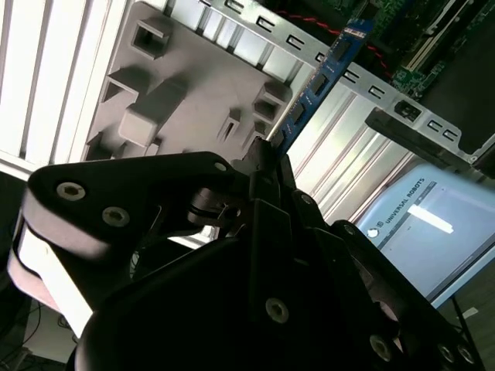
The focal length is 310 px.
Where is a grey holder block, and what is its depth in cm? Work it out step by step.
Location: (147, 115)
Opposite edges: (138, 101), (165, 121)
Apparent span = sqrt((165 - 138)^2 + (121 - 101)^2) = 34 px
Actual span: about 2.9 cm
Depth = focal length * actual span / apparent span = 310 * 2.9 / 34 = 26.4 cm
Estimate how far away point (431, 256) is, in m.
0.48
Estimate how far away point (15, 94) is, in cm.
38.8
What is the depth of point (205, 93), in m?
0.38
